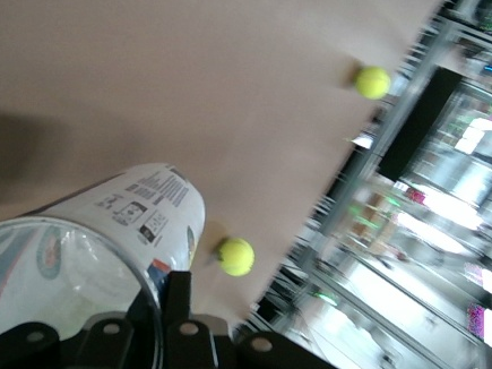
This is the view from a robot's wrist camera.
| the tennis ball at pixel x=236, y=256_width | 65 mm |
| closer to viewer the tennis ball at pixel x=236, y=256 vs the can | the can |
